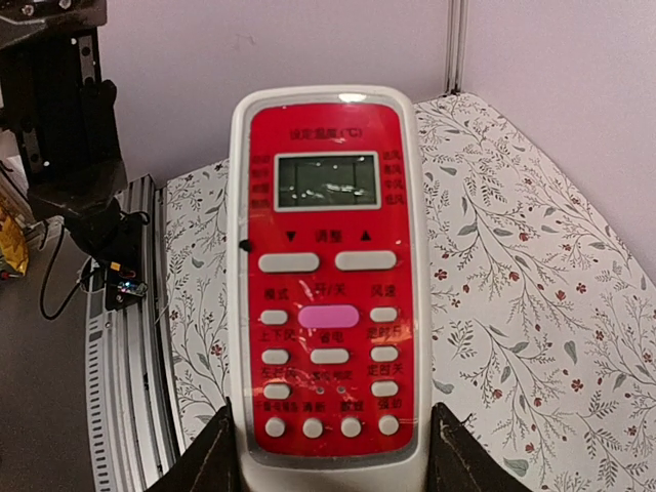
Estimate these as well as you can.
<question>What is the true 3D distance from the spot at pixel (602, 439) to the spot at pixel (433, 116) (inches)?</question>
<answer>25.0 inches or so.</answer>
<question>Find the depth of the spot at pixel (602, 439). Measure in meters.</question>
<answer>Its depth is about 0.280 meters.</answer>
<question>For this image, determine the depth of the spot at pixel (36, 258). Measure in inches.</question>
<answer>It's 22.7 inches away.</answer>
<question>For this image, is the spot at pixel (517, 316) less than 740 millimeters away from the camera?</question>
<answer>Yes</answer>
